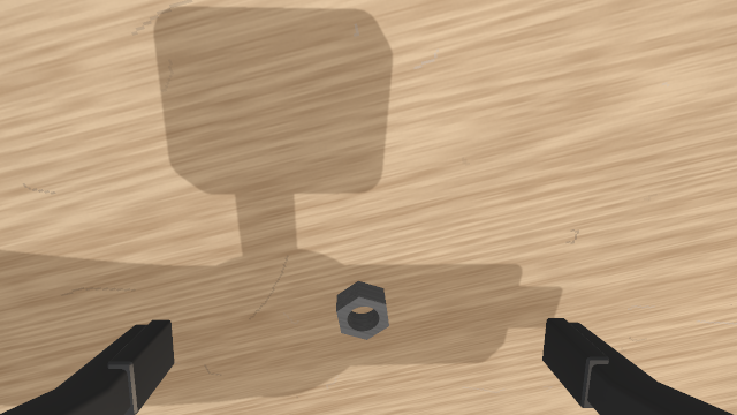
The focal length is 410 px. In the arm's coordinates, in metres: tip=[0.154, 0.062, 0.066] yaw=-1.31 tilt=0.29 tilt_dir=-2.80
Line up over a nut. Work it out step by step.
Nut: pixel (362, 321)
Going straight down, the gripper lands at: (358, 275)
Gap right in the picture ≈ 0.001 m
Gap up in the picture ≈ -0.017 m
Picture right, in the arm's axes = (cos(yaw), sin(yaw)) = (cos(-1.31), sin(-1.31)) = (0.258, -0.966)
Picture up, in the arm's axes = (-sin(yaw), cos(yaw)) = (0.966, 0.258)
Move = gap right * picture right + gap up * picture up = 0.001 * (0.258, -0.966) + (-0.017) * (0.966, 0.258) = (-0.016, -0.005) m
New position = tip + move = (0.154, 0.062) + (-0.016, -0.005) = (0.138, 0.057) m
Distance to move = sqrt((-0.016)^2 + (-0.005)^2) = 0.017 m
Lined up to begin with (within 0.02 m)? 0.017 < 0.02, so yes
